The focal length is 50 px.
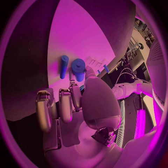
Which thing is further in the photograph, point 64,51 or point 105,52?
point 105,52

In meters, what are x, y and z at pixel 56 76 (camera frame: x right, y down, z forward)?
(-0.070, -0.017, 0.115)

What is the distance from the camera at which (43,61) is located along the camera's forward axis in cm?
6.4

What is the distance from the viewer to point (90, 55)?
129 mm

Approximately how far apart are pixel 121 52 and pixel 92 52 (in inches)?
14.73

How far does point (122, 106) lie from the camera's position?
2.325 m

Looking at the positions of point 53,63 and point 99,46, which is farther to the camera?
point 99,46

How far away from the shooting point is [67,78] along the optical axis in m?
0.156

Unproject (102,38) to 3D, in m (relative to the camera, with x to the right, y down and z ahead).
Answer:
(0.051, -0.095, 0.094)

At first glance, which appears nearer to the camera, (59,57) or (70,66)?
(59,57)

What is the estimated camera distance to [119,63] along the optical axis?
1.293 metres

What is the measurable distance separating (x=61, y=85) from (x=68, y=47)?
0.123 meters

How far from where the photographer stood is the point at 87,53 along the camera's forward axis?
4.57 inches

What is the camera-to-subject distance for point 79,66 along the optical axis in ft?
0.360

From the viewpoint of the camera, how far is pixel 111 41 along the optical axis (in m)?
0.126

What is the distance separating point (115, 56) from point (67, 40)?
1.204ft
